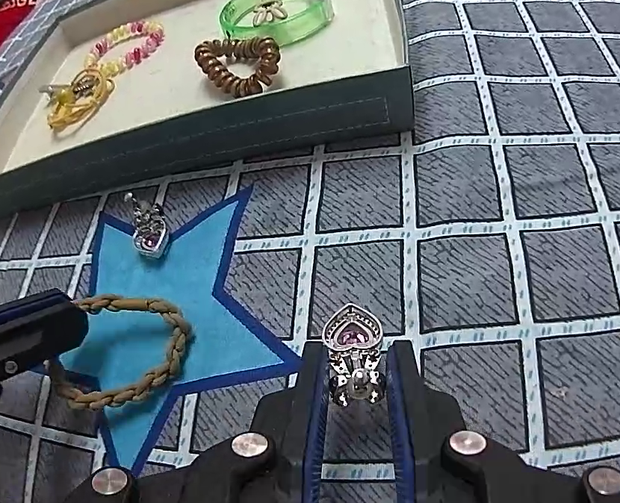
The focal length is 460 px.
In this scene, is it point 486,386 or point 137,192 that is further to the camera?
point 137,192

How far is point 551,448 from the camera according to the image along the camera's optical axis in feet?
0.39

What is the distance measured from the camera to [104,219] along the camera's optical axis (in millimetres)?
220

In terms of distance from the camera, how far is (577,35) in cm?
20.9

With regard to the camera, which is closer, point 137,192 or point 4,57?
point 137,192

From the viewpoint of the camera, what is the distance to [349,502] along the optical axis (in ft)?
0.41

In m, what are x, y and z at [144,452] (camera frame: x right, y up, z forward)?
(-0.063, -0.074, 0.151)

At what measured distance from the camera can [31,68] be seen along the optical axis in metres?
0.31

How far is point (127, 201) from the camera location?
0.20 m

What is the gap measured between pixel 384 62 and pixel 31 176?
202 mm

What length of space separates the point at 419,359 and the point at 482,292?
32 millimetres

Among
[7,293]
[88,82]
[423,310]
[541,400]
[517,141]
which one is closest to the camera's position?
[541,400]

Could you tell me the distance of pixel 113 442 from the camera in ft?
0.51

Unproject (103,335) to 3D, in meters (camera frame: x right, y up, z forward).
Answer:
(-0.090, -0.036, 0.183)

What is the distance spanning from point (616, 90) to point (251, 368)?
21.2cm

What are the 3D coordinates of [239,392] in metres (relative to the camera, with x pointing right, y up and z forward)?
(-0.025, -0.050, 0.155)

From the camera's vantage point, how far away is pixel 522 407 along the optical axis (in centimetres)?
12.7

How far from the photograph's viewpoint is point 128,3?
33.4 centimetres

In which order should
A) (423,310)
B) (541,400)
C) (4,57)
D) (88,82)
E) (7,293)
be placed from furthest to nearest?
(4,57) > (88,82) > (7,293) > (423,310) > (541,400)

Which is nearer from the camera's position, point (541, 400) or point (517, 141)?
point (541, 400)

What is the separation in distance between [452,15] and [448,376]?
21.1 cm

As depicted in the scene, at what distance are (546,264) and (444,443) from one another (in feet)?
0.33

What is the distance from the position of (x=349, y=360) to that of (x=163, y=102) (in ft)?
0.66
